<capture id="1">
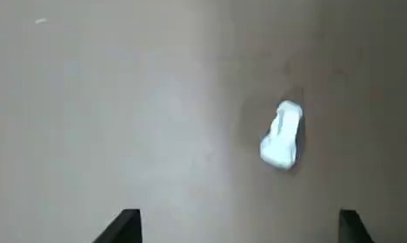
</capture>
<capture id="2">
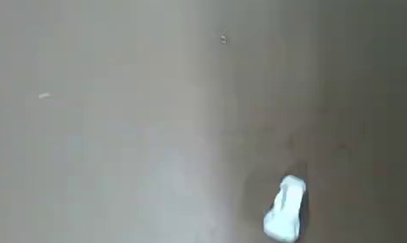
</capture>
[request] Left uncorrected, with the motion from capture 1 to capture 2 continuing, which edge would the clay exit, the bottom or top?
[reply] bottom
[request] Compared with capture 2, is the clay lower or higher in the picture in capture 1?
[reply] higher
